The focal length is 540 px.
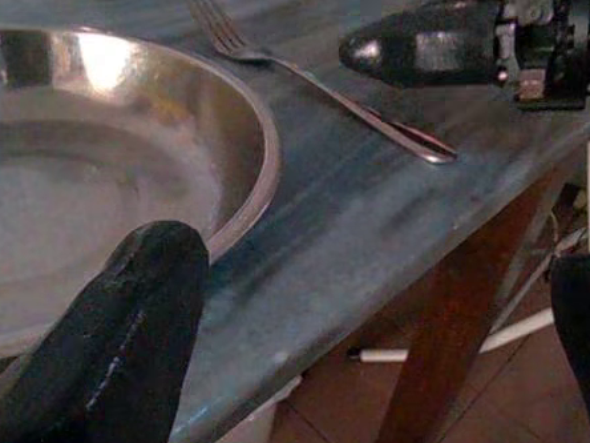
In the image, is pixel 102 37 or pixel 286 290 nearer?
pixel 286 290

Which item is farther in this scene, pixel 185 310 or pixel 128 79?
pixel 128 79

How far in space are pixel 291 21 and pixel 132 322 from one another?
29.1 centimetres

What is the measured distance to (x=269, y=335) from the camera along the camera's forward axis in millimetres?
146

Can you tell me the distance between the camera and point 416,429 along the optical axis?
66.7 cm

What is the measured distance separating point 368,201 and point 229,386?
8.8cm

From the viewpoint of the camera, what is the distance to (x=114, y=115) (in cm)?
21.1

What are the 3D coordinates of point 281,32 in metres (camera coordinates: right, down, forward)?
(-0.007, -0.107, 0.309)

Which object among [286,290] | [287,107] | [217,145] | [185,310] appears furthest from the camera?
[287,107]

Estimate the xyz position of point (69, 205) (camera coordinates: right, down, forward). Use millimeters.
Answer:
(-72, -5, 180)

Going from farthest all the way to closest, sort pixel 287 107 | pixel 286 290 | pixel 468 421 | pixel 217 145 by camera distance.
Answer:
1. pixel 468 421
2. pixel 287 107
3. pixel 217 145
4. pixel 286 290

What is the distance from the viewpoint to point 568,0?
173mm

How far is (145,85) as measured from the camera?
21.5 centimetres

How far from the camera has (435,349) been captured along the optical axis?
56.7 cm

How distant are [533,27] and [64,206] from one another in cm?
17.0

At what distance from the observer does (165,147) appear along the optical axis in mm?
203

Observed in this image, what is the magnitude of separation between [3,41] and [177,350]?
173 millimetres

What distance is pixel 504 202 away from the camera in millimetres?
223

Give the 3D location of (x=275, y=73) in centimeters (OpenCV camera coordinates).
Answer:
(-0.9, -7.1, 26.1)

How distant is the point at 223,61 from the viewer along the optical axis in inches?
10.39

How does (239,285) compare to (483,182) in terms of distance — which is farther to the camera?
(483,182)
